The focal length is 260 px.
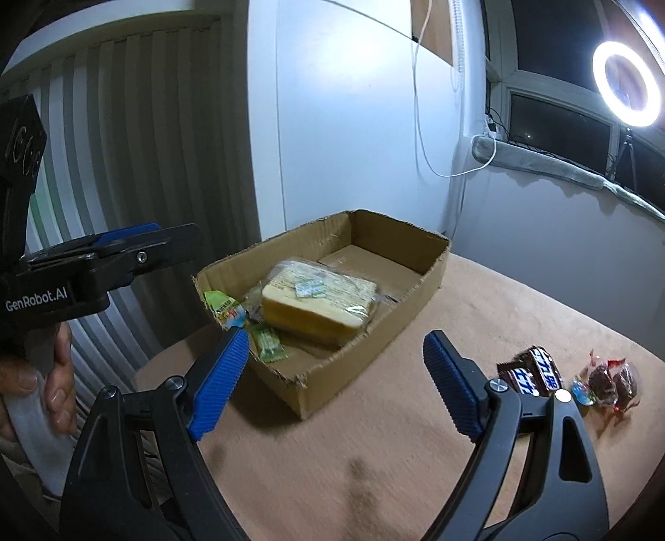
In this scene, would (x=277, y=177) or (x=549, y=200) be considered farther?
(x=549, y=200)

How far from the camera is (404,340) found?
0.787 feet

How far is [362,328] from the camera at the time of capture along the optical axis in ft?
0.689

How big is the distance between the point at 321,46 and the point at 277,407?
1.274ft

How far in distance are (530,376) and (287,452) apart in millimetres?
218

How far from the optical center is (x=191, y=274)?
1.174 ft

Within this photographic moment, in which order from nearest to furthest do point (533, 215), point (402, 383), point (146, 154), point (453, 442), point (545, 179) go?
1. point (453, 442)
2. point (402, 383)
3. point (146, 154)
4. point (545, 179)
5. point (533, 215)

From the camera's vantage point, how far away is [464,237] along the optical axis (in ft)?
2.453

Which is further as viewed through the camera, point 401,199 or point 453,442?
point 401,199

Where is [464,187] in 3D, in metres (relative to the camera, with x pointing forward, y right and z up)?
(0.681, 0.397, 0.231)

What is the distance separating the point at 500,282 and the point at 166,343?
1.758 ft

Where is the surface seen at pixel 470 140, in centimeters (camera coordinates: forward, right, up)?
(60.4, 39.6, 35.6)

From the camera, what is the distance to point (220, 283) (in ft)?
0.823

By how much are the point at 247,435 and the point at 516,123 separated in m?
1.617

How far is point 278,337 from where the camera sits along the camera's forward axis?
23.4 centimetres

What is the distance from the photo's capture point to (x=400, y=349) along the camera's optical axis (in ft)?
0.752

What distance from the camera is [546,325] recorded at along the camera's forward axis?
232 mm

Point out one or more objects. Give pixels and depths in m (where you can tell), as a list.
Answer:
- wrapped yellow sponge cake (316, 304): 0.225 m
- open cardboard box (420, 296)
